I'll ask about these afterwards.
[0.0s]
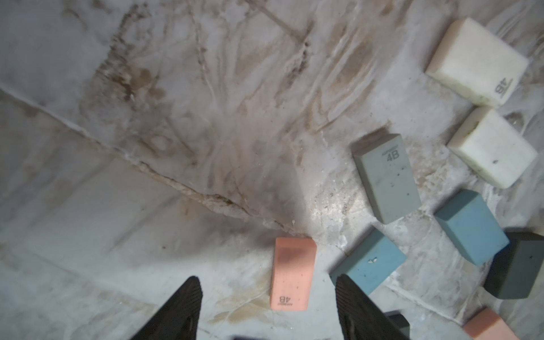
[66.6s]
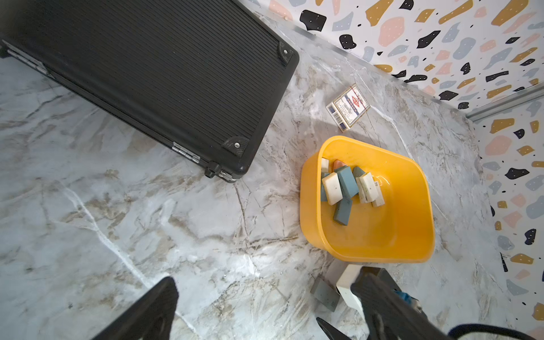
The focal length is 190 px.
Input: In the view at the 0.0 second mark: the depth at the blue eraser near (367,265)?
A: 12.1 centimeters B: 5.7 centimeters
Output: A
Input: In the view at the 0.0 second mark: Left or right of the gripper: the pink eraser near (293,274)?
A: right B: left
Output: A
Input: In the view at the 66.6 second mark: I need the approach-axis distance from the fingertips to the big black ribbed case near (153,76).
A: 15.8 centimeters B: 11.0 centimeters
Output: A
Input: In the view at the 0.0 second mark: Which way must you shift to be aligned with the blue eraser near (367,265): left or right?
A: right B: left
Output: A
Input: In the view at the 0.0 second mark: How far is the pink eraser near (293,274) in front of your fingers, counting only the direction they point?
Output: 1.8 centimeters.
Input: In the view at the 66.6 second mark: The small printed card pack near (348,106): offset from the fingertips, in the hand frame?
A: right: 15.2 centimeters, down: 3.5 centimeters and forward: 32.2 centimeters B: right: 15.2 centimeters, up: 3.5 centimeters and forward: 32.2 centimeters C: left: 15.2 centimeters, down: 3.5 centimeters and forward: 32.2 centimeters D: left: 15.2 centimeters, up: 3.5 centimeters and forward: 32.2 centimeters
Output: B
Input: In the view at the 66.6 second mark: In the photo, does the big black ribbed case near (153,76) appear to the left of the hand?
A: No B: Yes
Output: B
